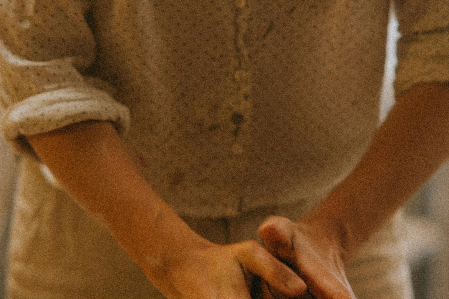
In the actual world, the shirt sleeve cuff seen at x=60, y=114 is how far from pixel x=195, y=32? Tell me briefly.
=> Around 0.170 meters, point to point.
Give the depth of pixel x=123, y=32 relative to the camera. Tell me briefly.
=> Approximately 1.041 meters.
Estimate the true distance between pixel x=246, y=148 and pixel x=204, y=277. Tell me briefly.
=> ~0.240 meters
